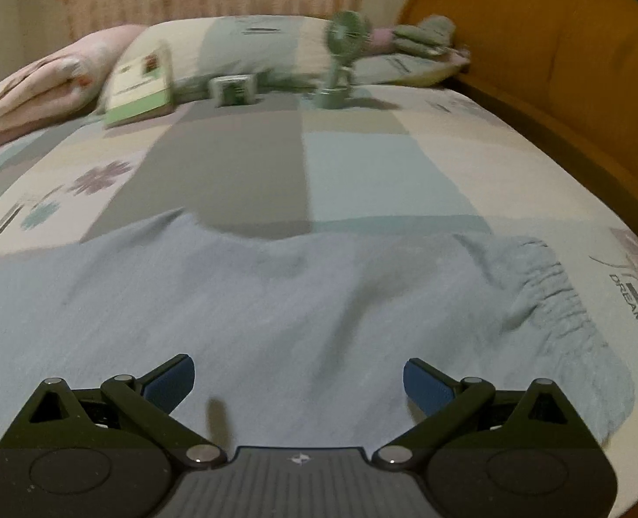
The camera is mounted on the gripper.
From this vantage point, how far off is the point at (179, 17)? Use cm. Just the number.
170.3
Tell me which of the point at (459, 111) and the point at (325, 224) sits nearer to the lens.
point at (325, 224)
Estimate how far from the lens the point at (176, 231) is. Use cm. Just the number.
25.2
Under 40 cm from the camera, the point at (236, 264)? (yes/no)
yes
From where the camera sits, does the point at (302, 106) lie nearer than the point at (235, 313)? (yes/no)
no
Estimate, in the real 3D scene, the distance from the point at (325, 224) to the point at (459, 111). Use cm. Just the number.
56.5
